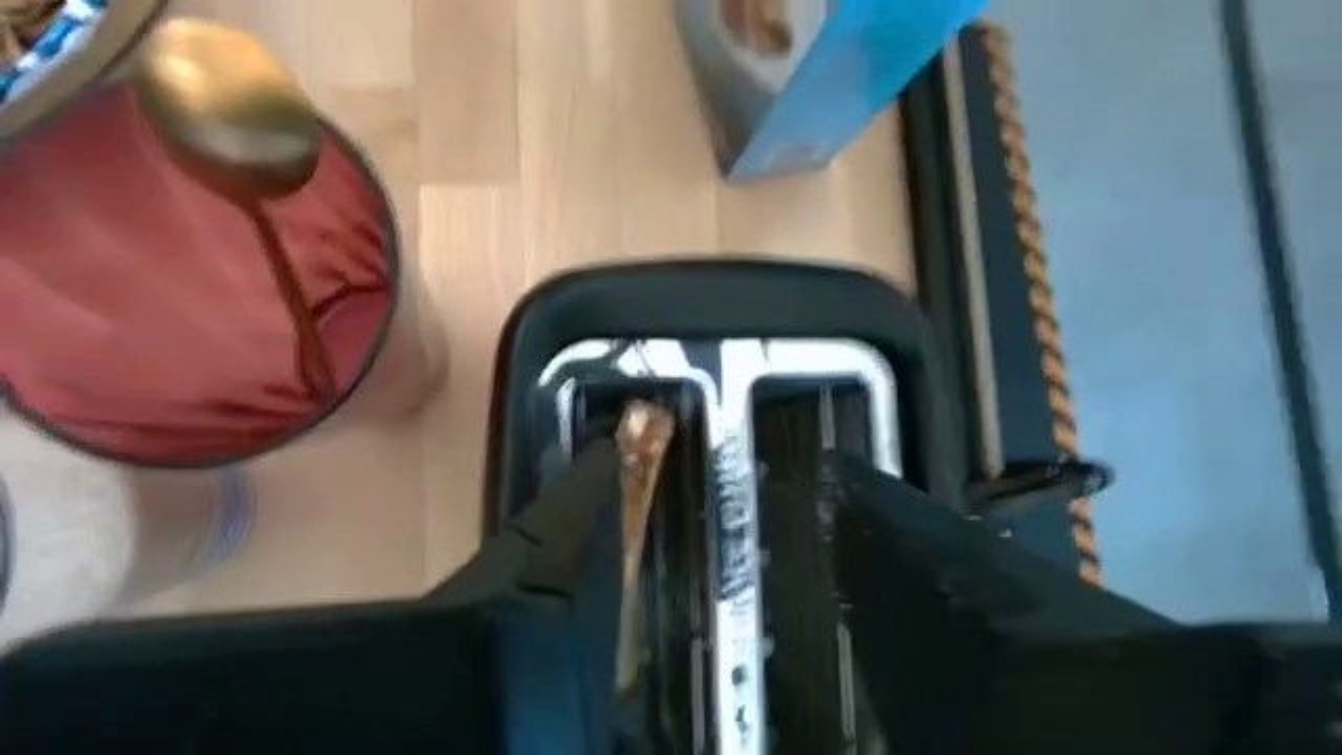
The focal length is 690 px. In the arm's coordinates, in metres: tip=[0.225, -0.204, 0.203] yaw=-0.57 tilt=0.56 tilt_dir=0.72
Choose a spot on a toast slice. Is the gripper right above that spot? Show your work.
Toast slice: pixel (642, 445)
Where the gripper would land: (672, 491)
Offset right in the picture: about -0.008 m
Offset up in the picture: about 0.010 m
Picture right, in the arm's axes = (cos(yaw), sin(yaw)) = (cos(-0.57), sin(-0.57)) = (0.842, -0.540)
Picture up, in the arm's axes = (-sin(yaw), cos(yaw)) = (0.540, 0.842)
Move = offset right * picture right + offset up * picture up = -0.008 * (0.842, -0.540) + 0.010 * (0.540, 0.842) = (-0.001, 0.013) m
Target = tip + move = (0.225, -0.204) + (-0.001, 0.013) = (0.224, -0.191) m
Length of the move = sqrt((-0.001)^2 + 0.013^2) = 0.013 m
Lined up (within 0.02 m)? 0.013 < 0.02, so yes
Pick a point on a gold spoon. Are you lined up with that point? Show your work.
Gold spoon: pixel (221, 105)
Where the gripper would land: (672, 491)
Offset right in the picture: about -0.103 m
Offset up in the picture: about 0.083 m
Picture right, in the arm's axes = (cos(yaw), sin(yaw)) = (cos(-0.57), sin(-0.57)) = (0.842, -0.540)
Picture up, in the arm's axes = (-sin(yaw), cos(yaw)) = (0.540, 0.842)
Move = offset right * picture right + offset up * picture up = -0.103 * (0.842, -0.540) + 0.083 * (0.540, 0.842) = (-0.042, 0.126) m
Target = tip + move = (0.225, -0.204) + (-0.042, 0.126) = (0.183, -0.078) m
Length of the move = sqrt((-0.042)^2 + 0.126^2) = 0.133 m
Lined up (within 0.02 m)? 0.133 >= 0.02, so no
